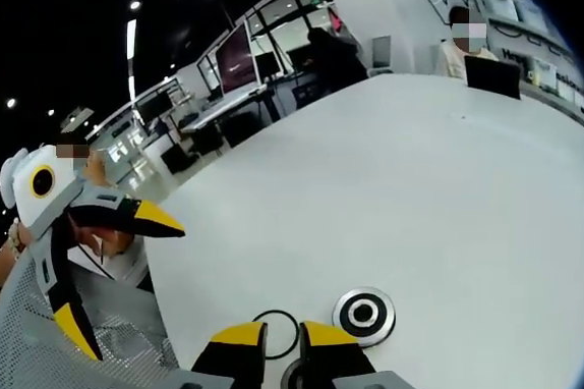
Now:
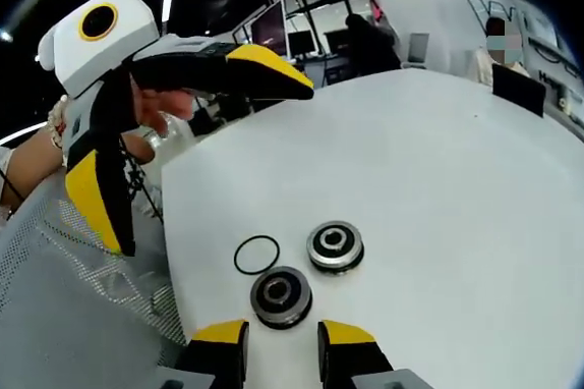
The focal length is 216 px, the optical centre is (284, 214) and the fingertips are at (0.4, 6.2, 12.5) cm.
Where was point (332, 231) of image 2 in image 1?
[360, 304]
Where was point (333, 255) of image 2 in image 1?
[366, 332]
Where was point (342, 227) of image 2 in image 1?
[370, 296]
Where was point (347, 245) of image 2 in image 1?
[380, 319]
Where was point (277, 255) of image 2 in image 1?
[298, 332]
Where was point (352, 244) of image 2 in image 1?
[385, 316]
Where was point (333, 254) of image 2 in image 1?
[366, 331]
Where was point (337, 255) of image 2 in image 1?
[370, 331]
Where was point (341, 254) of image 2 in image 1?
[375, 330]
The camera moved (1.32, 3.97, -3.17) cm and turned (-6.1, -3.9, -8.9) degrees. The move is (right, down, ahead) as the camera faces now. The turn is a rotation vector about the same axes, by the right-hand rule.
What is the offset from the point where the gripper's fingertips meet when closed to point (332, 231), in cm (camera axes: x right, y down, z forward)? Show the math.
Match in image 1: (360, 304)
Lens distortion: too large to triangulate
Estimated depth ~ 16.0 cm
Right of the camera = (x - centre x) * depth / focal length = (332 - 284) * 16.0 / 216 = 3.6 cm
Down from the camera = (y - centre y) * depth / focal length = (231 - 214) * 16.0 / 216 = 1.3 cm
From the fingertips = (right, down, depth) - fingertips = (3.6, 1.3, 16.0) - (0.4, 6.2, 12.5) = (3.2, -4.9, 3.5) cm
Between the fingers? no
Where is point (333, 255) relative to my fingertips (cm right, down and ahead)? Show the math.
Match in image 1: (366, 332)
Lens distortion: too large to triangulate
Estimated depth ~ 14.8 cm
Right of the camera ~ 3.5 cm
Down from the camera ~ 2.9 cm
From the fingertips = (right, down, depth) - fingertips = (3.5, 2.9, 14.8) - (0.4, 6.2, 12.5) = (3.1, -3.3, 2.3) cm
Between the fingers? no
